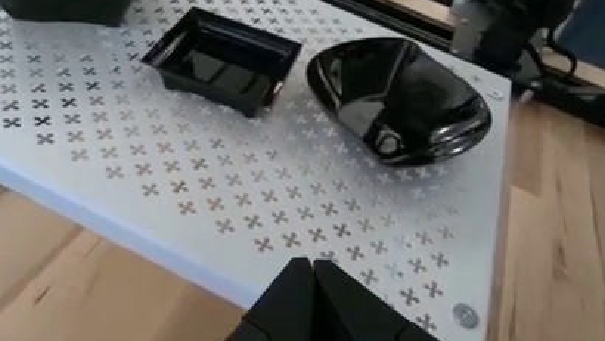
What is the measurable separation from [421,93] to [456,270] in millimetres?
86

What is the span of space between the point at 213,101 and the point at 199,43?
33 mm

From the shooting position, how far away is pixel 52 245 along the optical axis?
1.035 ft

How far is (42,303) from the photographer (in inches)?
11.22

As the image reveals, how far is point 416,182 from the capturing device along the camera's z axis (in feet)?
0.724

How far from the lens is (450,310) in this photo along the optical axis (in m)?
0.174

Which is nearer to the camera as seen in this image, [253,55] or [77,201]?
[77,201]

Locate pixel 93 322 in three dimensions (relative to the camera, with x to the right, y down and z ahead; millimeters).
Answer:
(-131, 95, 285)

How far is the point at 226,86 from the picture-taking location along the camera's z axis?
0.224 metres

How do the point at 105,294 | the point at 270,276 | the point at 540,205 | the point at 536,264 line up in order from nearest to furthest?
the point at 270,276 → the point at 105,294 → the point at 536,264 → the point at 540,205

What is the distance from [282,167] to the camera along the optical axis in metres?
0.205

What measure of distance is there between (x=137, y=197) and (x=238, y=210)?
0.124 feet

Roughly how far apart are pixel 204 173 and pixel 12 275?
0.629 ft

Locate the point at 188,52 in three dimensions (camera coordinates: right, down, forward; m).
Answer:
(-0.055, -0.056, 0.229)

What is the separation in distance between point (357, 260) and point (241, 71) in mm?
110

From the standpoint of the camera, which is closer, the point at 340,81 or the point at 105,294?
the point at 340,81

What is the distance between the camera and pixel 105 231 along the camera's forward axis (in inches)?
6.61

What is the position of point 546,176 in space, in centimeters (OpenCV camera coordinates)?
(26.5, 0.7, 53.4)

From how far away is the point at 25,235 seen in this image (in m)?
0.316

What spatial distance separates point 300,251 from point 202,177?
0.049 metres

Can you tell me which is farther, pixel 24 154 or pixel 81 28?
pixel 81 28

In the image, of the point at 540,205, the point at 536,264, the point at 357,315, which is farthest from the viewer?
the point at 540,205

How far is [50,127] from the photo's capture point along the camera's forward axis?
187mm
